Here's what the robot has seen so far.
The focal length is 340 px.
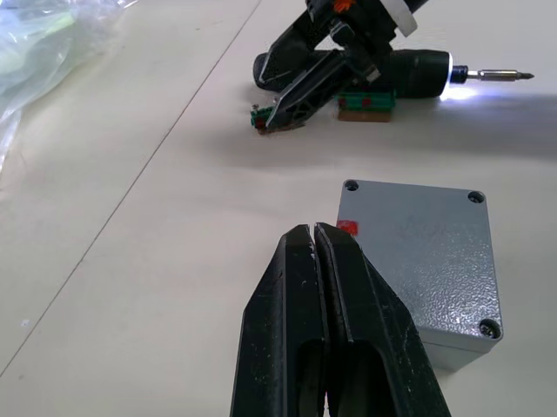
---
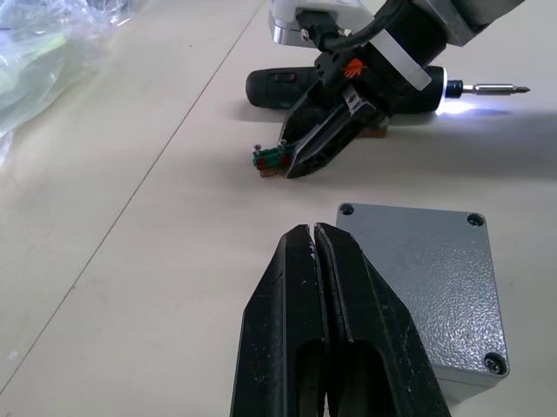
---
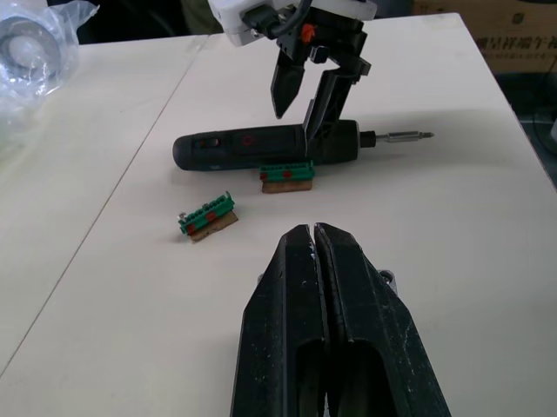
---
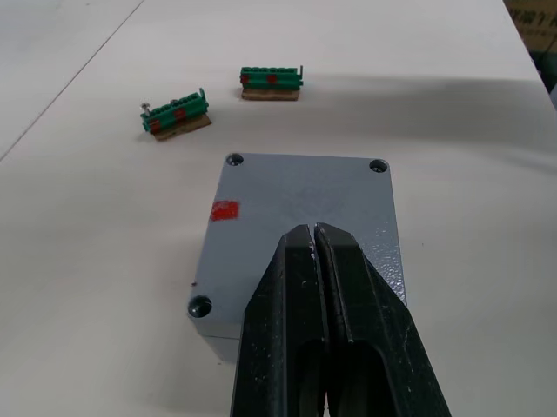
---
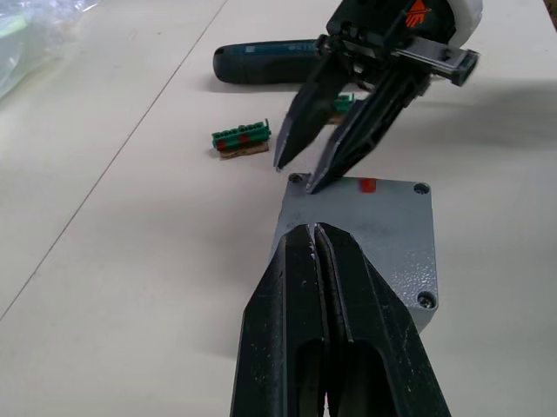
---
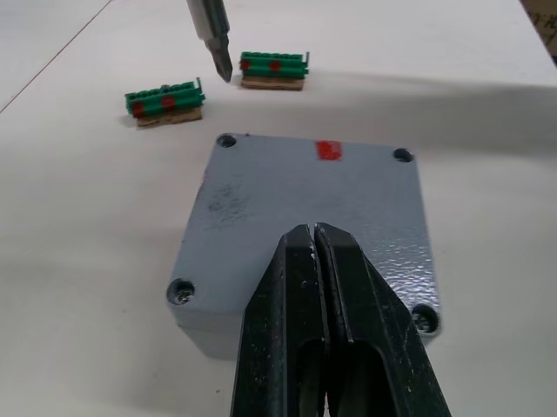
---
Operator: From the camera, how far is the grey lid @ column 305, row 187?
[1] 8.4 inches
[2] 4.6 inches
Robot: [2] 4.6 inches
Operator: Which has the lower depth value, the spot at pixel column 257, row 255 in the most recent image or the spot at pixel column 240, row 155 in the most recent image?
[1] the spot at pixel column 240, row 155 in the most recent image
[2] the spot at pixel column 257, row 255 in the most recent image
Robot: [2] the spot at pixel column 257, row 255 in the most recent image
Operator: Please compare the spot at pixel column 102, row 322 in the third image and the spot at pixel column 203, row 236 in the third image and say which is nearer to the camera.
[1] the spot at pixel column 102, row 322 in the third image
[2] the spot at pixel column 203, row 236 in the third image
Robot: [1] the spot at pixel column 102, row 322 in the third image
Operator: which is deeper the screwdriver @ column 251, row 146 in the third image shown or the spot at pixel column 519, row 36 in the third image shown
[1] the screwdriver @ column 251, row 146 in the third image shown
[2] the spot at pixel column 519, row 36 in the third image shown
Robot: [2] the spot at pixel column 519, row 36 in the third image shown
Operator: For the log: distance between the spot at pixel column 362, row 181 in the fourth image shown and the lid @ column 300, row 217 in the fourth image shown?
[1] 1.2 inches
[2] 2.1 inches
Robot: [1] 1.2 inches
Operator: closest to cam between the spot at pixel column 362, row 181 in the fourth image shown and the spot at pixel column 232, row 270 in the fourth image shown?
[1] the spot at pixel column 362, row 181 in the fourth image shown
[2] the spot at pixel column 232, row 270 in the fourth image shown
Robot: [2] the spot at pixel column 232, row 270 in the fourth image shown
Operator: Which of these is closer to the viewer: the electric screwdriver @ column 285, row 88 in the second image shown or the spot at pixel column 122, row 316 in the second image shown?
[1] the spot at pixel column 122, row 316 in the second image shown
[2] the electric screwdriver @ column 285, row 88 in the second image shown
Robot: [1] the spot at pixel column 122, row 316 in the second image shown
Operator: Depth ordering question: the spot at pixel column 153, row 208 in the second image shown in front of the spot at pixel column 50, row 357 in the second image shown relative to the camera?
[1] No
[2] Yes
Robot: [1] No
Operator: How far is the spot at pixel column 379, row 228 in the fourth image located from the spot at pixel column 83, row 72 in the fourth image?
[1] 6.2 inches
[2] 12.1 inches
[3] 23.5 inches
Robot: [2] 12.1 inches
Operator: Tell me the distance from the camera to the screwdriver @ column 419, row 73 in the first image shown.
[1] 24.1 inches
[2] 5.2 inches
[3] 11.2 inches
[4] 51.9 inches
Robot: [3] 11.2 inches
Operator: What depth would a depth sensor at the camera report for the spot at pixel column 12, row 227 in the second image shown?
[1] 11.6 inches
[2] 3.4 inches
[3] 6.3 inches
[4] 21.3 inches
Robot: [1] 11.6 inches
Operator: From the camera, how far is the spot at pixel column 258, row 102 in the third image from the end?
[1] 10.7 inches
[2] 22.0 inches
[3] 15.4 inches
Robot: [1] 10.7 inches
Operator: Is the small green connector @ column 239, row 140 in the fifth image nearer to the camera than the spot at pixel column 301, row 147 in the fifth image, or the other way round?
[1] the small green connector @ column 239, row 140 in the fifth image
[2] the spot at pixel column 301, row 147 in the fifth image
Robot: [2] the spot at pixel column 301, row 147 in the fifth image
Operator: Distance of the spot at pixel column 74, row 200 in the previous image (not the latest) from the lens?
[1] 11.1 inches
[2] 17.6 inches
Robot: [1] 11.1 inches
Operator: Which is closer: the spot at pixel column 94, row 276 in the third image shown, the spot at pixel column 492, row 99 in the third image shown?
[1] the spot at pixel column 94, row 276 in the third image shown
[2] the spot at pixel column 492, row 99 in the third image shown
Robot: [1] the spot at pixel column 94, row 276 in the third image shown
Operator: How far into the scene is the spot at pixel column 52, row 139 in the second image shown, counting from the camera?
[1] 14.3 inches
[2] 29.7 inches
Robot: [1] 14.3 inches
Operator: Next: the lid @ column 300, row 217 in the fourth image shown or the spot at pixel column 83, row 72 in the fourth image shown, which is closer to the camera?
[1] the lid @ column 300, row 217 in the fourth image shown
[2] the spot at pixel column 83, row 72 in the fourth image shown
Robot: [1] the lid @ column 300, row 217 in the fourth image shown
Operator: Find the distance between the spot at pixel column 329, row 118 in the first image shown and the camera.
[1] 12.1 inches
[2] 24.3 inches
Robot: [1] 12.1 inches
